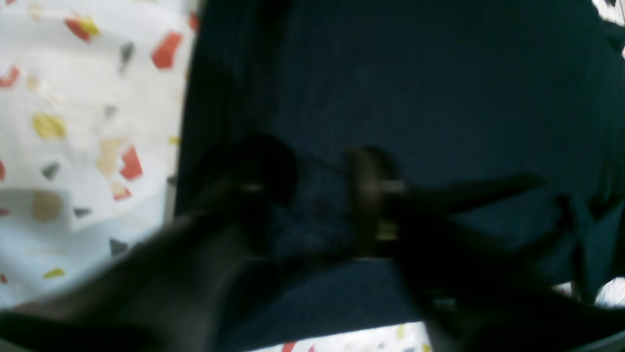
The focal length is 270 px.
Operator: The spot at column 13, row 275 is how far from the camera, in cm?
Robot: Depth: 11.4 cm.
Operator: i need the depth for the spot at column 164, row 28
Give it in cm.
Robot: The camera is 13.6 cm from the spot at column 164, row 28.
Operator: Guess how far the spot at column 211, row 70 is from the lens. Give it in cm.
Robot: It's 13.5 cm away.
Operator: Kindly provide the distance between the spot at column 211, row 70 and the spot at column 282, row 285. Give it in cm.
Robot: Straight line: 12.4 cm.
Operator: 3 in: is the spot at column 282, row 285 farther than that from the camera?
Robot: yes
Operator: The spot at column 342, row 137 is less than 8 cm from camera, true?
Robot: no
